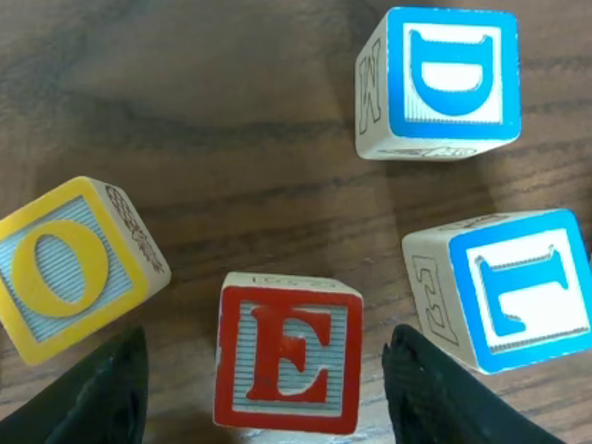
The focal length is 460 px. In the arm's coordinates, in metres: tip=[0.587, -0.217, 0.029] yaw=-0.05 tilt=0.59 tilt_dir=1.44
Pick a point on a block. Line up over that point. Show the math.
Block: pixel (68, 265)
Spot straight below the gripper: (258, 351)
Error right in the image ~ -0.039 m
Error up in the image ~ 0.017 m
Image right, in the arm's axes = (cos(yaw), sin(yaw)) = (cos(-0.05), sin(-0.05)) = (0.999, -0.050)
Image up, in the arm's axes = (-sin(yaw), cos(yaw)) = (0.050, 0.999)
Move = error right * image right + error up * image up = -0.039 * (0.999, -0.050) + 0.017 * (0.050, 0.999) = (-0.038, 0.019) m
New position = tip + move = (0.587, -0.217) + (-0.038, 0.019) = (0.549, -0.198) m
Distance to move = sqrt((-0.038)**2 + 0.019**2) = 0.042 m
Lined up before the move (within 0.02 m)? 0.042 >= 0.02, so no
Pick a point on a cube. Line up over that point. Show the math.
Cube: pixel (290, 315)
Spot straight below the gripper: (258, 351)
Error right in the image ~ 0.006 m
Error up in the image ~ 0.008 m
Image right, in the arm's axes = (cos(yaw), sin(yaw)) = (cos(-0.05), sin(-0.05)) = (0.999, -0.050)
Image up, in the arm's axes = (-sin(yaw), cos(yaw)) = (0.050, 0.999)
Move = error right * image right + error up * image up = 0.006 * (0.999, -0.050) + 0.008 * (0.050, 0.999) = (0.006, 0.008) m
New position = tip + move = (0.587, -0.217) + (0.006, 0.008) = (0.593, -0.209) m
Distance to move = sqrt(0.006**2 + 0.008**2) = 0.010 m
Lined up before the move (within 0.02 m)? 0.010 < 0.02, so yes
